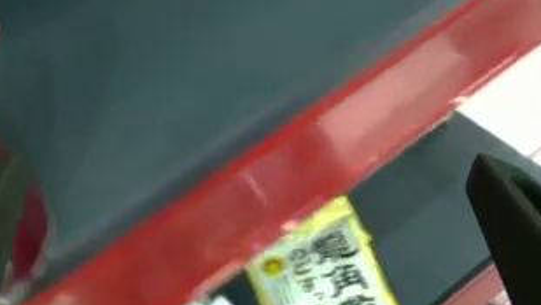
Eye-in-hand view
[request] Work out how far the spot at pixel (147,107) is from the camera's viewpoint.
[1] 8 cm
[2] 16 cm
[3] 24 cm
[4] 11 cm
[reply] [3]
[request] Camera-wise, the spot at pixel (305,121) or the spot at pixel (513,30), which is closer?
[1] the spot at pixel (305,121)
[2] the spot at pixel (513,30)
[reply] [1]
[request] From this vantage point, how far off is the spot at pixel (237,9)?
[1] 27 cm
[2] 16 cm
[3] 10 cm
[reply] [1]
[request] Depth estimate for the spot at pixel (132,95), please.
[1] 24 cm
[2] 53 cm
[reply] [1]
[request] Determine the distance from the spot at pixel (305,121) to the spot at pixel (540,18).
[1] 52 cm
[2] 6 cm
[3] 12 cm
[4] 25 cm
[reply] [3]
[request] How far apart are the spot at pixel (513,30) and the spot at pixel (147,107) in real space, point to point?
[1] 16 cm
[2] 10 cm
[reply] [1]
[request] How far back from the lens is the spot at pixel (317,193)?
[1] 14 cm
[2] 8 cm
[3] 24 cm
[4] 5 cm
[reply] [3]
